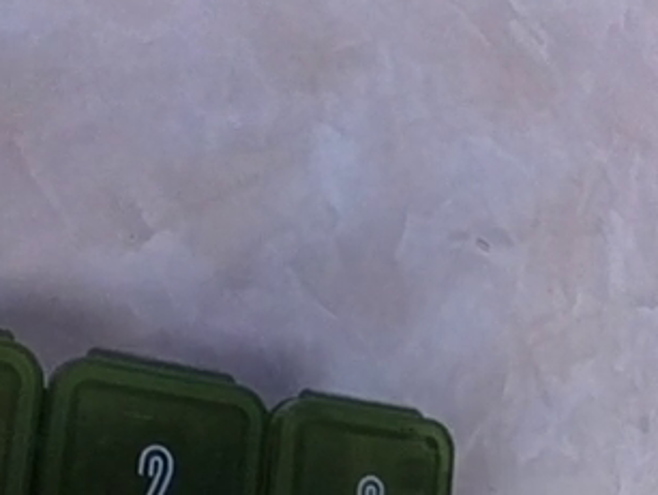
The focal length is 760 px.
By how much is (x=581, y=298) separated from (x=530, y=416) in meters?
0.035

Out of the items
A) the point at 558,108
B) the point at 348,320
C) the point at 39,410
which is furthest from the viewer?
the point at 558,108

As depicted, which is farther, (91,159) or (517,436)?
(517,436)

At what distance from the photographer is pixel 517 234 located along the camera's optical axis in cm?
16.6

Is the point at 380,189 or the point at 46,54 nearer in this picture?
the point at 46,54

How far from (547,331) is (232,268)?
0.074 metres

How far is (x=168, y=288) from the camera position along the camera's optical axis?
0.123m

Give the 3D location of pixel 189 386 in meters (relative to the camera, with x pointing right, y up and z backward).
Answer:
(-0.018, -0.017, -0.092)

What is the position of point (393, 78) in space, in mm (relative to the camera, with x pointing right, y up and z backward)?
(13, 37, -162)

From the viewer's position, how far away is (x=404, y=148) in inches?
6.20

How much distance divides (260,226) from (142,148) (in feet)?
0.082

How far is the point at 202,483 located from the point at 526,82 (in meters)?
0.136

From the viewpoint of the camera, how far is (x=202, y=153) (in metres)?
0.134

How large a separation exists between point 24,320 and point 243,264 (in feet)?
0.128

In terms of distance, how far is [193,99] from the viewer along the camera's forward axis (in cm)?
13.7

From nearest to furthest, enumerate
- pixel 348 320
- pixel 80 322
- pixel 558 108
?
pixel 80 322 → pixel 348 320 → pixel 558 108

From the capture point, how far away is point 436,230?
15.5cm

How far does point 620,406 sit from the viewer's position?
16.6 cm

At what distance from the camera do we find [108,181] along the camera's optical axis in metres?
0.124

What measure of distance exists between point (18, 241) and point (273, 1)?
73mm

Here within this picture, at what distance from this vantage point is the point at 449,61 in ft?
0.567

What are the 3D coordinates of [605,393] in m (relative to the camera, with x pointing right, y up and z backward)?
(0.064, -0.033, -0.165)

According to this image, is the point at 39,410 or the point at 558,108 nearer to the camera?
the point at 39,410
